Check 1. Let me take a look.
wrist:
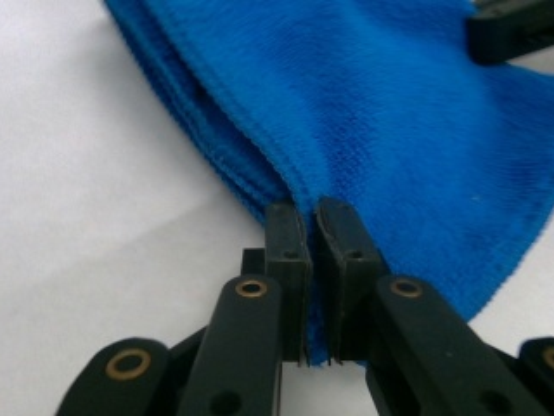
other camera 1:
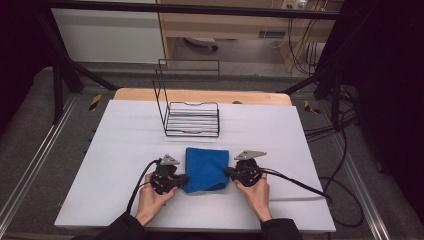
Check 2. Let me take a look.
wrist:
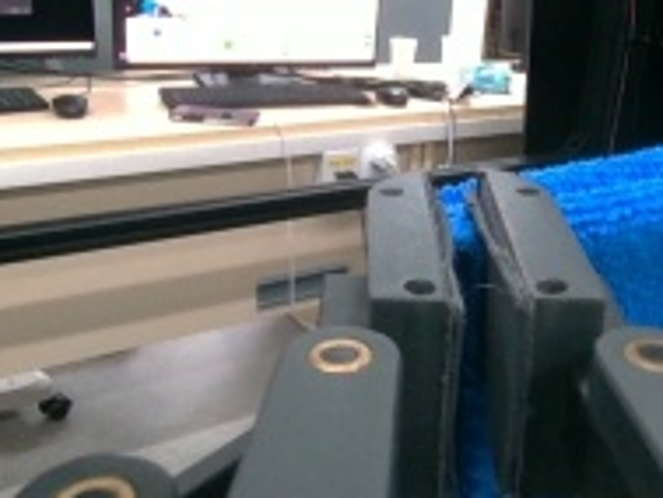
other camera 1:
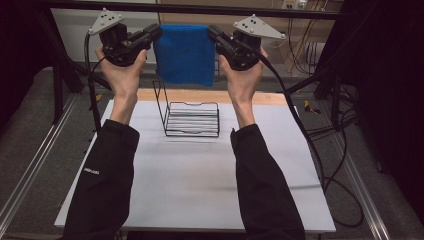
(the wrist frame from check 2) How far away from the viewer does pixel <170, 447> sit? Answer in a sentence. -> As far as I can tell, pixel <170, 447> is 170 cm from the camera.
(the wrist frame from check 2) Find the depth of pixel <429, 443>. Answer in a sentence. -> The distance from the camera to pixel <429, 443> is 8 cm.
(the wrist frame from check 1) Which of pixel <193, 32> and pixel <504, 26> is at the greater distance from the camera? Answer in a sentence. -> Comparing pixel <504, 26> and pixel <193, 32>, the more distant object is pixel <504, 26>.
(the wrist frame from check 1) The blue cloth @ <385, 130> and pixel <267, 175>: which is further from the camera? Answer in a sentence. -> Given the blue cloth @ <385, 130> and pixel <267, 175>, the farther one from the lens is the blue cloth @ <385, 130>.
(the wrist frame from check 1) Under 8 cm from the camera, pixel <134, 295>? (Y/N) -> N.
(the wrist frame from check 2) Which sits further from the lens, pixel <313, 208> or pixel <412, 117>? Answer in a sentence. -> Ranking pixel <412, 117> and pixel <313, 208> by depth, the farther comes out as pixel <412, 117>.
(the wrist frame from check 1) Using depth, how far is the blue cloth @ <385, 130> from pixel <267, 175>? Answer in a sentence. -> The distance separating the blue cloth @ <385, 130> and pixel <267, 175> is roughly 5 cm.
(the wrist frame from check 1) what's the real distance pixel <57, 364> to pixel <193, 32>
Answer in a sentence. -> The 3D distance between pixel <57, 364> and pixel <193, 32> comes to 10 cm.
